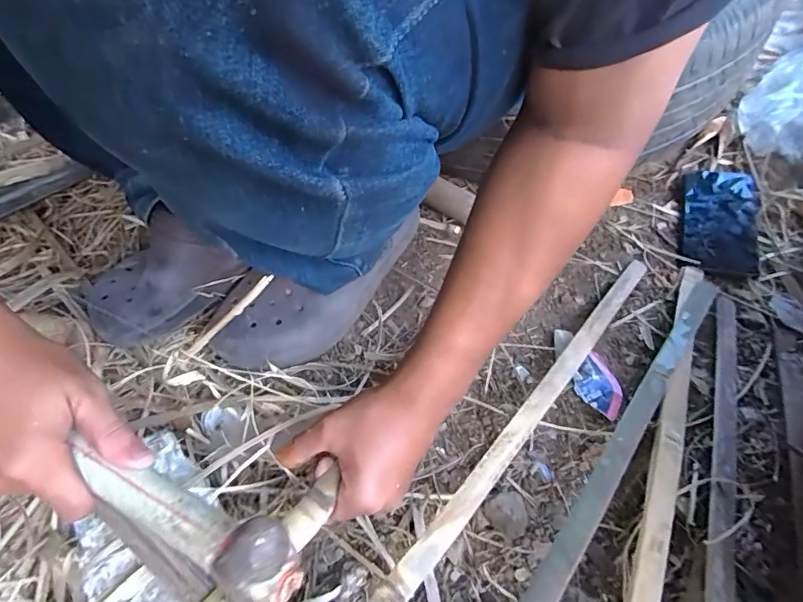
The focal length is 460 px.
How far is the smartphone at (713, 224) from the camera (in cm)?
53.5
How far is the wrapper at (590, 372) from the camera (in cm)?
43.2
